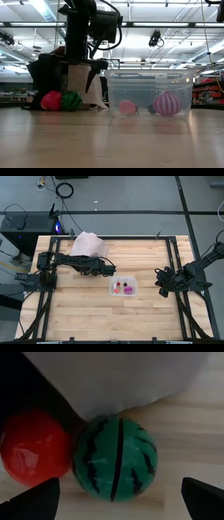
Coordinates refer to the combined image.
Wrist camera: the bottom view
Query: Could you work out how far sideways the hand needs to shift to line up with the red ball at <33, 445>?
[1] right by 5.5 centimetres
[2] left by 5.5 centimetres
Result: 2
Query: how much the gripper must go left-right, up-down and front-back for touching the green striped watermelon ball at <114, 459> in cm?
Result: Left by 0.5 centimetres / up by 1.8 centimetres / forward by 0.2 centimetres.
Query: Along the gripper's pointing direction, how far is the fingertip plane from the red ball at <33, 445> in cm?
Result: 1.3 centimetres.
Query: Is moving up or moving down in the wrist cam view what aims the gripper at the red ball at <33, 445>?
[1] down
[2] up
Result: 2
